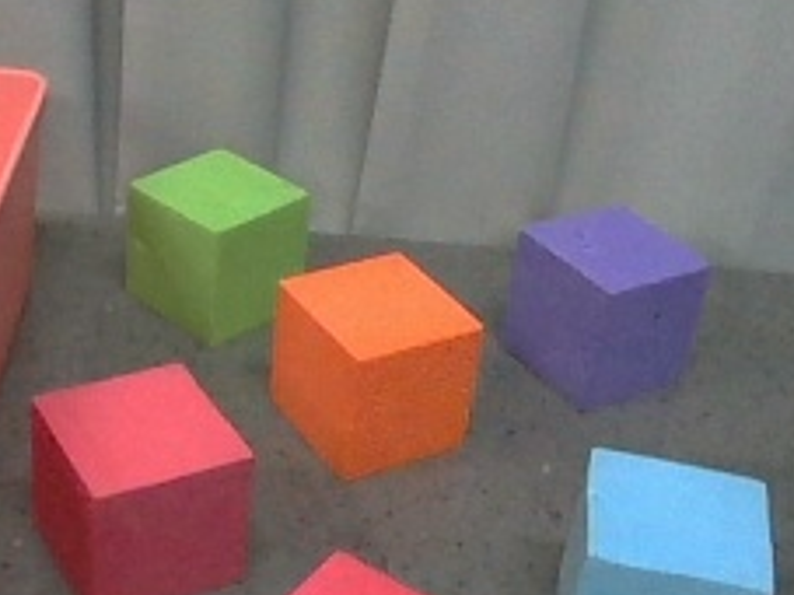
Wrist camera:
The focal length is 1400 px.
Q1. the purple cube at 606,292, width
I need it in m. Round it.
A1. My estimate is 0.08 m.

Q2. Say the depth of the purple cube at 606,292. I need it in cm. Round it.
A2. That's 58 cm.

